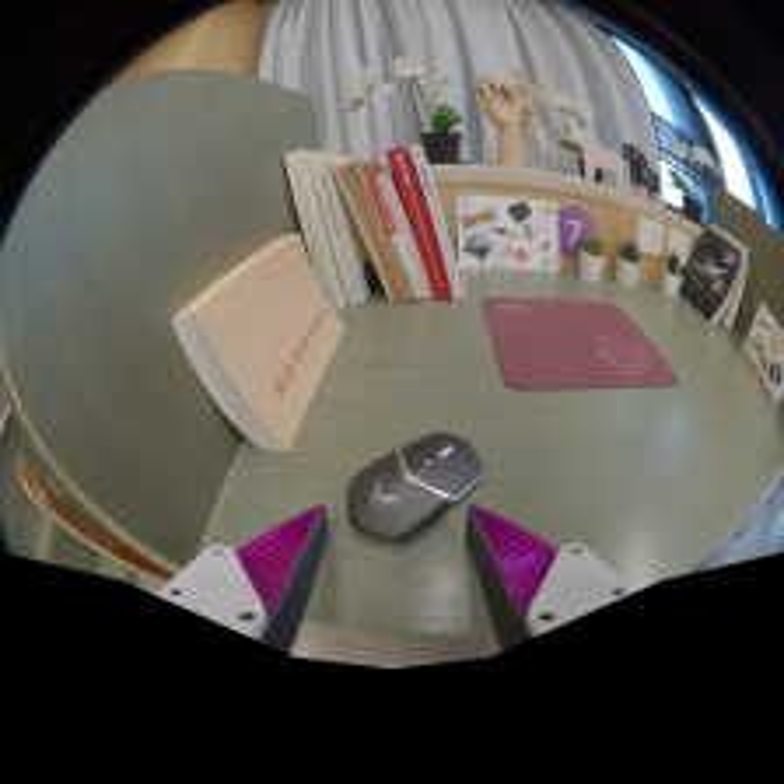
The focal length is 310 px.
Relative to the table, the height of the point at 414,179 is 19 centimeters.
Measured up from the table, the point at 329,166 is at 23 centimeters.
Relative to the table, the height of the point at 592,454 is 0 centimeters.
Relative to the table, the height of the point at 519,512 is 0 centimeters.
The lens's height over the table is 21 centimeters.
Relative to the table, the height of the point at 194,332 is 13 centimeters.
